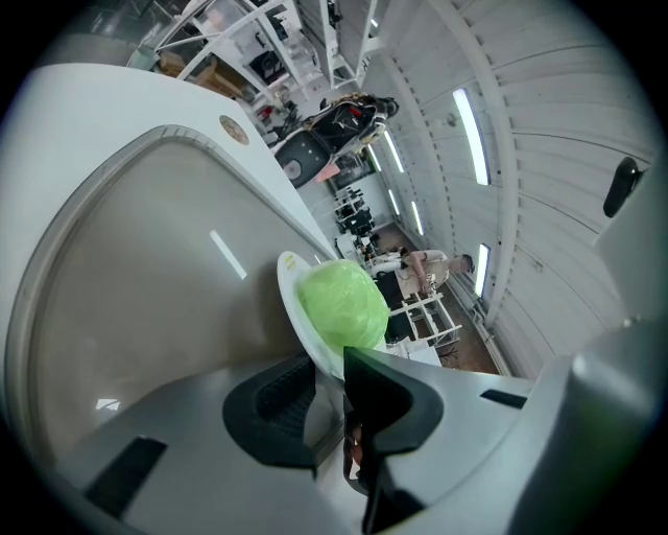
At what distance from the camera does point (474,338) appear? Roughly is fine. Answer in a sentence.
From the lens, point (474,338) is about 2.8 m away.
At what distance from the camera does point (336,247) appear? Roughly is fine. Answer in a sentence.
From the lens, point (336,247) is about 3.8 m away.
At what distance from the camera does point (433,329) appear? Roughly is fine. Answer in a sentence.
From the lens, point (433,329) is about 3.1 m away.
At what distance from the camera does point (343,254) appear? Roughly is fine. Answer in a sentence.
From the lens, point (343,254) is about 3.9 m away.
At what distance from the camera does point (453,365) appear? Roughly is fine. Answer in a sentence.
From the lens, point (453,365) is about 2.7 m away.
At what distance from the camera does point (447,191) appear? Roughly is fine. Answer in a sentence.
From the lens, point (447,191) is about 3.0 m away.
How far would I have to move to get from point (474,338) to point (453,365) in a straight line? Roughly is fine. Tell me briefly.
Straight-line distance, point (474,338) to point (453,365): 0.8 m.
